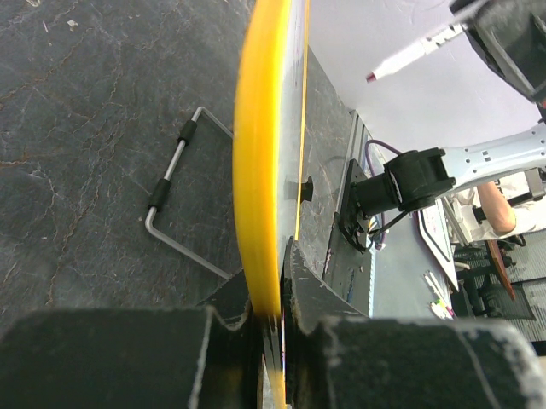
Looking through the camera, the spot at (x=227, y=68) is about 15.8 inches away.
The scene depth at the spot at (x=26, y=290) is 6.9 inches.
The depth of the spot at (x=526, y=125) is 29.7 inches.
